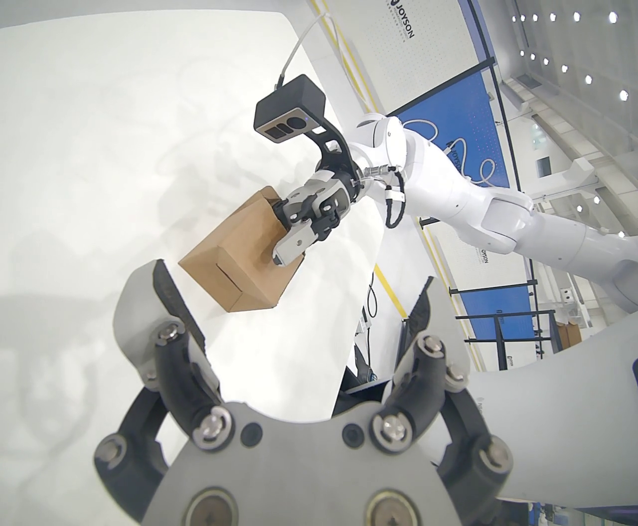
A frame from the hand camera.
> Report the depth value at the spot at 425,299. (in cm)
Close to 10.4 centimeters.
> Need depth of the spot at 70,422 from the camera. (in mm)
It's 159 millimeters away.
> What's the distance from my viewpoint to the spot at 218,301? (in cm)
27.0 centimeters from the camera.
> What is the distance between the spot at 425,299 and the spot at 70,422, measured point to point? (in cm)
Close to 25.4 centimeters.
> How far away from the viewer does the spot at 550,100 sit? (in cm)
Maybe 385.4 centimeters.
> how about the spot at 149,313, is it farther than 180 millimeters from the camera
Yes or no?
No.
